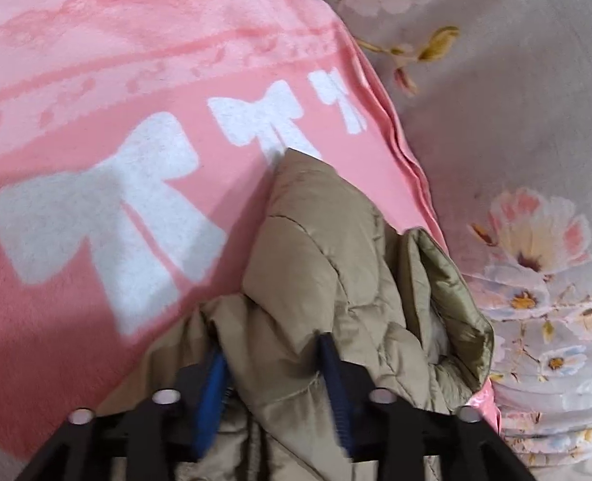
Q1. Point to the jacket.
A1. (337, 264)

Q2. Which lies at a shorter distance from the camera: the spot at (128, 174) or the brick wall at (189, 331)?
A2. There isn't a brick wall in this view.

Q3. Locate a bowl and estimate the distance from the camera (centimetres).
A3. I don't see a bowl.

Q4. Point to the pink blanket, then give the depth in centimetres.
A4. (82, 191), 10 centimeters

